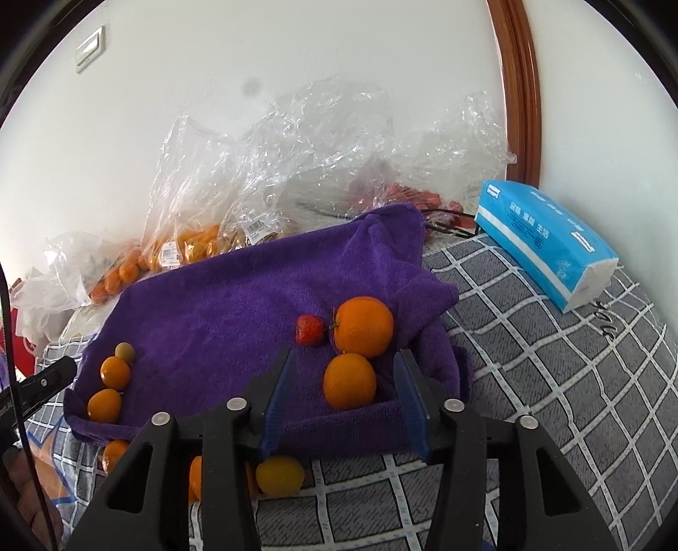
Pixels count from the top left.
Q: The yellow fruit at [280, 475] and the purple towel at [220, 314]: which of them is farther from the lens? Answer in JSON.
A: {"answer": "purple towel"}
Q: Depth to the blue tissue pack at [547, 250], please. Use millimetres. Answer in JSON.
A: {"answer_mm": 173}
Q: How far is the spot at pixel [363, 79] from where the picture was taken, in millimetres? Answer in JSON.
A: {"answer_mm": 314}
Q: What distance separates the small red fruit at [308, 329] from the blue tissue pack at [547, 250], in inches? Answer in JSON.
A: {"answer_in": 8.2}
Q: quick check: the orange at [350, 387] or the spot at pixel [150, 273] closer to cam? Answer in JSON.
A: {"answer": "orange at [350, 387]"}
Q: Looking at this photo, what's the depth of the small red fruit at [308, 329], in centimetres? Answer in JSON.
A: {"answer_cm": 18.5}
